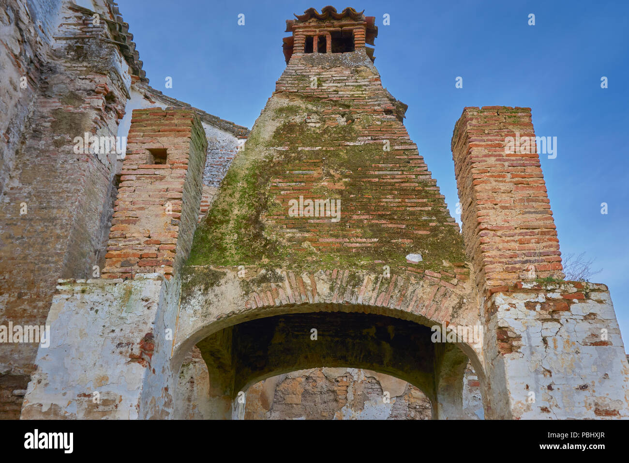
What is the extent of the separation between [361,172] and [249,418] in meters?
7.60

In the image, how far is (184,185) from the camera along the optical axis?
4906 mm

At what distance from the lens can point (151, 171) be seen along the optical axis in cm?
498

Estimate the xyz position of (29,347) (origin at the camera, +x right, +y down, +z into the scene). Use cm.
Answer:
(-325, 132, 565)

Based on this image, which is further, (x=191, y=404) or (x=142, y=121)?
(x=191, y=404)

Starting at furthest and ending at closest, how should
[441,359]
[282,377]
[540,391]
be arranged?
[282,377] > [441,359] > [540,391]

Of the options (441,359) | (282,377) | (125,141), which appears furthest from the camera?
(282,377)

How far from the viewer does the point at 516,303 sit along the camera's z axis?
411cm

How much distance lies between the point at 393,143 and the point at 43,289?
4480 mm

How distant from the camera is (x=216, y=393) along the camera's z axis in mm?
7012

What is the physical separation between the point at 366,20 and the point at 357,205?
427 cm

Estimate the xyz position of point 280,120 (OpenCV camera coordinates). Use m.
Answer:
(-0.43, -1.39, 6.18)

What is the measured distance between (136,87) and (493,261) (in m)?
8.74

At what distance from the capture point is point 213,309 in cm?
450

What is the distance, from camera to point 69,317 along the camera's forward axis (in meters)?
4.13

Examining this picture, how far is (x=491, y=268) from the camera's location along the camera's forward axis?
430 centimetres

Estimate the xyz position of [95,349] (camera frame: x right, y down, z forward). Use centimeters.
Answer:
(-177, 96, 400)

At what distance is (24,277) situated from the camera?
5.95m

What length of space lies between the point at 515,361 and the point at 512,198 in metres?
1.55

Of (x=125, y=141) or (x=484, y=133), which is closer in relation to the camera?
(x=484, y=133)

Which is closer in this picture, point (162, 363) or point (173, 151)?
point (162, 363)

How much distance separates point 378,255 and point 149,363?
7.30 ft

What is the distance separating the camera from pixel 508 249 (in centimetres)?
441
